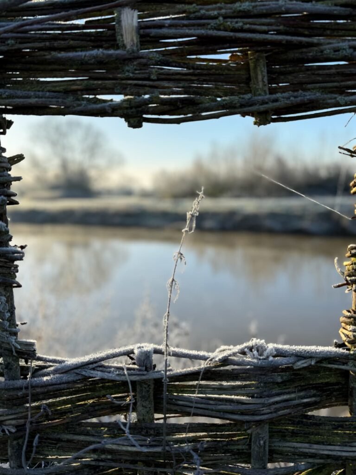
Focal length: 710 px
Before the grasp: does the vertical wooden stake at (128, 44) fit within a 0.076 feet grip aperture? No.
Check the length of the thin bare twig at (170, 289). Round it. 2 feet.
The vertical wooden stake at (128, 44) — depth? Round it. 5 feet.
